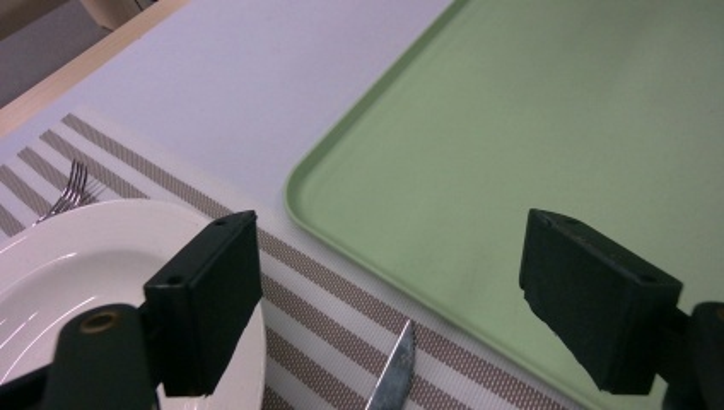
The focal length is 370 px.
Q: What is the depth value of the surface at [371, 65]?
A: 32.6 cm.
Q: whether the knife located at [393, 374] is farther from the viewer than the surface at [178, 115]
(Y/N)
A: N.
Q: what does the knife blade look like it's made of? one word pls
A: Metal
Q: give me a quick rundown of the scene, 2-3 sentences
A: A white plate sits on a striped placemat, with a fork and a knife partly visible beside it. A large green tray lies next to the placemat on a pale tabletop. Two dark gripper fingers reach in from the left and right.
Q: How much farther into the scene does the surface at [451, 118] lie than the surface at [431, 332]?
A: 7.8 cm.
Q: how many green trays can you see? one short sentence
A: There is one green tray.
